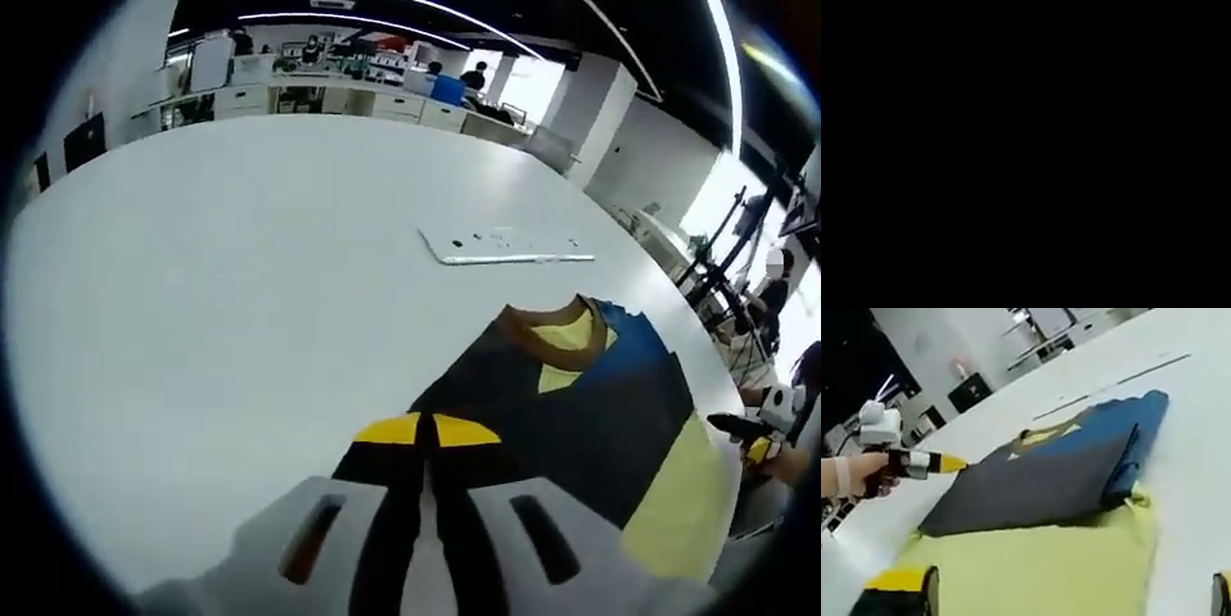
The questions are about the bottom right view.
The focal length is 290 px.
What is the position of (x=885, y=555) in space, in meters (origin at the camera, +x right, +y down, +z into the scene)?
(-0.243, 0.160, 0.441)

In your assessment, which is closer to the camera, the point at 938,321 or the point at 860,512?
the point at 860,512

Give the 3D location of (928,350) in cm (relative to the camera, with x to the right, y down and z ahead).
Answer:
(-110.5, -118.2, 291.4)

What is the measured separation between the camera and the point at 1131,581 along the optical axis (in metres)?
0.136

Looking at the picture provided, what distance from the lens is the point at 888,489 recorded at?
441 mm

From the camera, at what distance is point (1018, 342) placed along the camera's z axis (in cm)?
255.2

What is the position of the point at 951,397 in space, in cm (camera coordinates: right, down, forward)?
(-77.0, -64.0, 287.6)

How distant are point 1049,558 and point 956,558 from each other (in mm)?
124

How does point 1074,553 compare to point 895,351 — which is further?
point 895,351

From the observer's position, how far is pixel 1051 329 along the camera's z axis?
2318mm

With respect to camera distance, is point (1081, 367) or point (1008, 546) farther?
point (1081, 367)

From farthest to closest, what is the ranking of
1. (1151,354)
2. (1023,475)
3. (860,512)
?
(860,512)
(1151,354)
(1023,475)

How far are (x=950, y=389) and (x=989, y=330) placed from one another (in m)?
0.758

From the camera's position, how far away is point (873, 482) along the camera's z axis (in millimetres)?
418

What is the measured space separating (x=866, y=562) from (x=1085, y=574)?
0.489 m

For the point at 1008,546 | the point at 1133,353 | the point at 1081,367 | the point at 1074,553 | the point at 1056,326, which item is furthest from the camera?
the point at 1056,326

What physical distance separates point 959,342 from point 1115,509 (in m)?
2.865

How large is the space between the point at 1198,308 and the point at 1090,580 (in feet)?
2.053

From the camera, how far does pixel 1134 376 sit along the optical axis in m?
0.385

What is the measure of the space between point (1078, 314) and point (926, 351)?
5.629ft

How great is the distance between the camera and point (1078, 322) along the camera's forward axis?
2179mm

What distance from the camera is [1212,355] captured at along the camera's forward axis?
28.1 cm

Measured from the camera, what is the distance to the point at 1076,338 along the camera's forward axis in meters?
2.206
